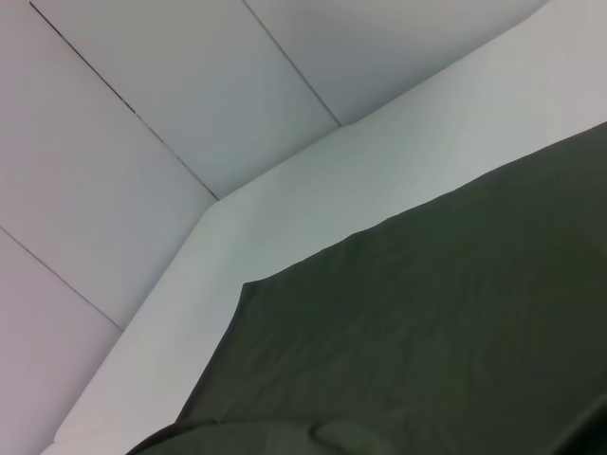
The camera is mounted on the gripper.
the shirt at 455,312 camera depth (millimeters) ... 452
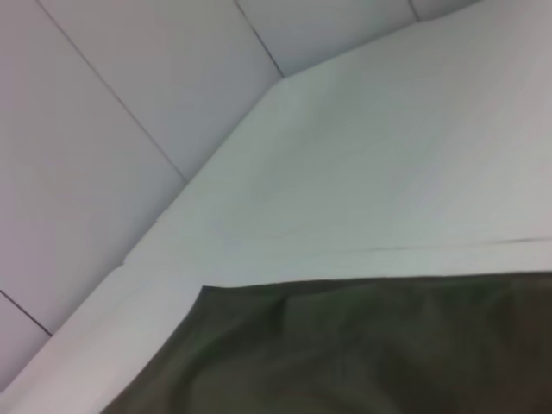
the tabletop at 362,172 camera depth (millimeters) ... 656
